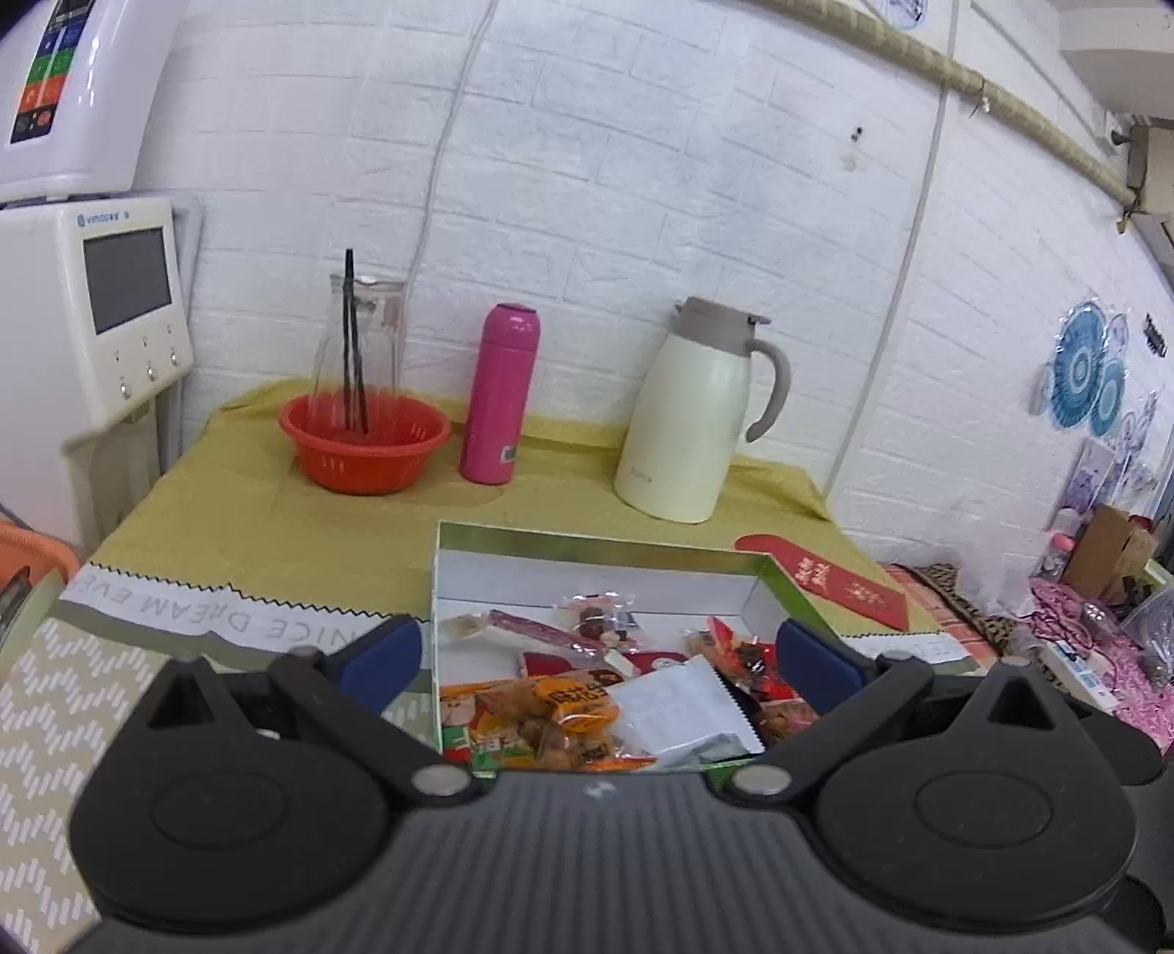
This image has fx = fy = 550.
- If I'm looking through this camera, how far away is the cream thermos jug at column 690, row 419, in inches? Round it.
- Approx. 24 in
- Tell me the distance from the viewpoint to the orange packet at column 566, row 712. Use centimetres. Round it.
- Approx. 24 cm
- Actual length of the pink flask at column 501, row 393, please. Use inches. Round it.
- Approx. 8 in
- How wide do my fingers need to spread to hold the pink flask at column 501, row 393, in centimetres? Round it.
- Approx. 6 cm
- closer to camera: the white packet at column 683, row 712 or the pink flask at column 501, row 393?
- The white packet
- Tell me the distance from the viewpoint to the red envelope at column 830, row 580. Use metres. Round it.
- Approx. 0.60 m
